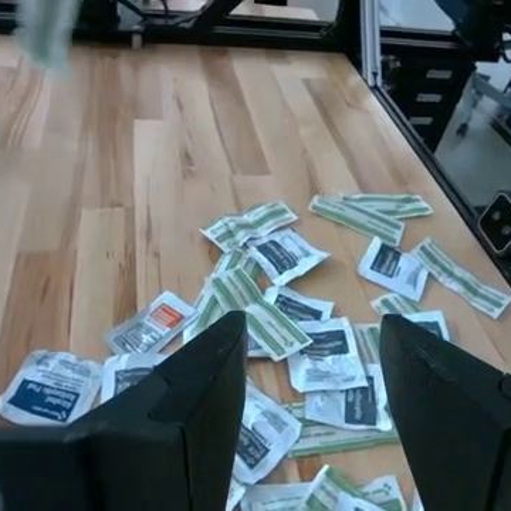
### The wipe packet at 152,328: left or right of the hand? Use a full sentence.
Measured against the claw, the wipe packet at 152,328 lies left.

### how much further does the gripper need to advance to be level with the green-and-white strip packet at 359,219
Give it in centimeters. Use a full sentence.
The remaining forward travel before the fingers are even with the green-and-white strip packet at 359,219 is 32.6 centimeters.

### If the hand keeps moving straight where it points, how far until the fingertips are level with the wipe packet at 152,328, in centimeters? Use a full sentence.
The gripper's remaining advance to be level with the wipe packet at 152,328 is 18.5 centimeters.

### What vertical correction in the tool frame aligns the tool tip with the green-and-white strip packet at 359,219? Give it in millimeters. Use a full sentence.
The up/down move of the end effector in its own frame that lines it up with the green-and-white strip packet at 359,219 is 58 millimeters down.

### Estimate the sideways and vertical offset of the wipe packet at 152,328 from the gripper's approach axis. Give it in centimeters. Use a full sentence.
The in-plane displacement from the gripper axis to the wipe packet at 152,328 amounts to 9.9 centimeters left and 9.8 centimeters down.

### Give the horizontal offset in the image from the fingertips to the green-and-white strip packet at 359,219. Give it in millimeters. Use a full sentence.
The side offset from the fingertips to the green-and-white strip packet at 359,219 works out to 64 millimeters right.

